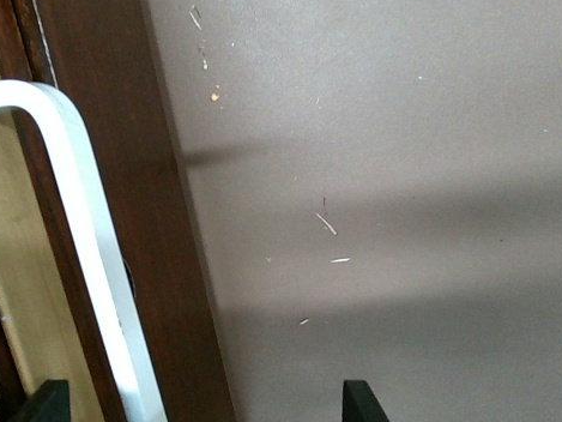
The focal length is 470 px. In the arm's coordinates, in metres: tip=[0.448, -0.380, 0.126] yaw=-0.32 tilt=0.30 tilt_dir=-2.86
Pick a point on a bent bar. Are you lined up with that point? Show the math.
Bent bar: at (90, 248)
Spot straight below the gripper: (273, 261)
Gap right in the image ≈ -0.028 m
Gap up in the image ≈ 0.058 m
Image right, in the arm's axes = (cos(yaw), sin(yaw)) = (cos(-0.32), sin(-0.32)) = (0.949, -0.315)
Image up, in the arm's axes = (-sin(yaw), cos(yaw)) = (0.315, 0.949)
Move = gap right × image right + gap up × image up = -0.028 × (0.949, -0.315) + 0.058 × (0.315, 0.949) = (-0.008, 0.064) m
New position = tip + move = (0.448, -0.380) + (-0.008, 0.064) = (0.440, -0.316) m
Length of the move = √((-0.008)² + 0.064²) = 0.064 m
Lined up (within 0.02 m)? 0.064 ≥ 0.02, so no
